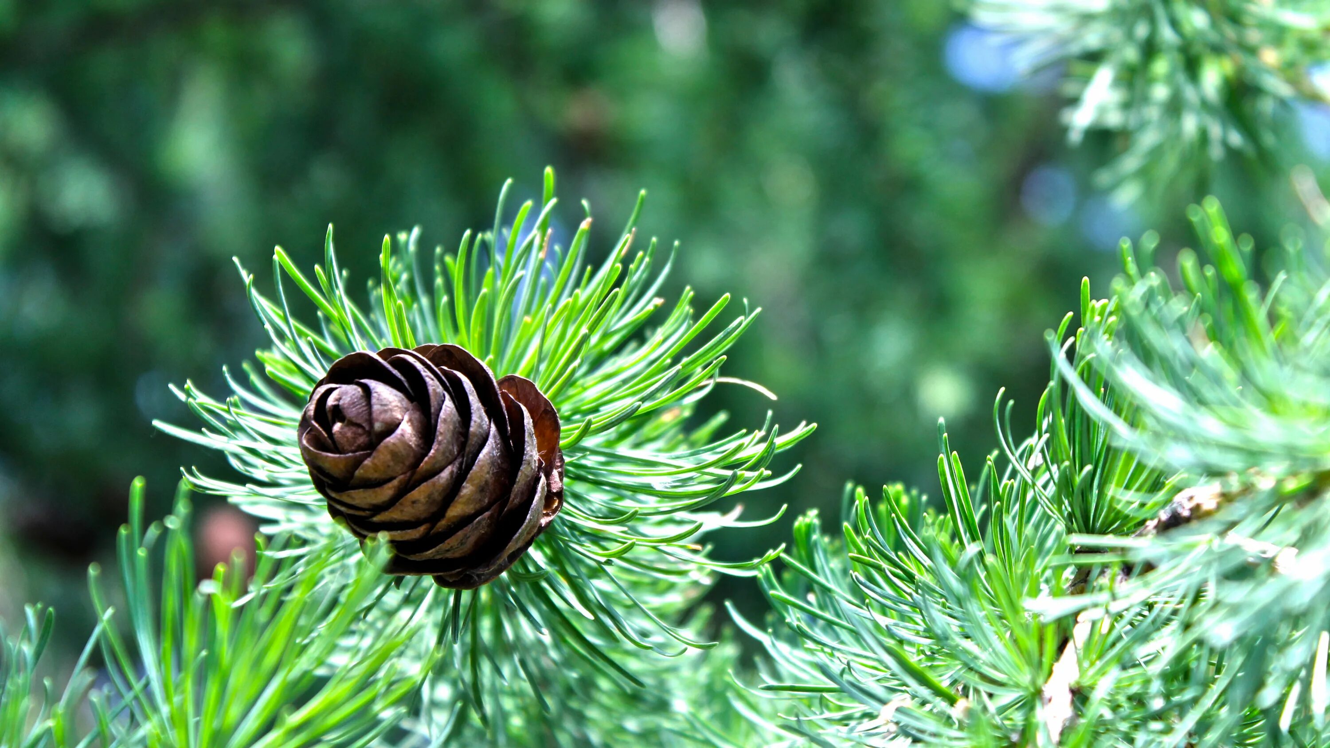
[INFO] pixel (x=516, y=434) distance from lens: 13 centimetres
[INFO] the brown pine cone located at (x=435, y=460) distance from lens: 12 centimetres
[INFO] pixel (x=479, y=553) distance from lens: 12 centimetres
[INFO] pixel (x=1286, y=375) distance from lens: 10 centimetres
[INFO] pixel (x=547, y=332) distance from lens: 14 centimetres
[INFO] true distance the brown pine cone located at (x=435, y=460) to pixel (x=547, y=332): 2 centimetres
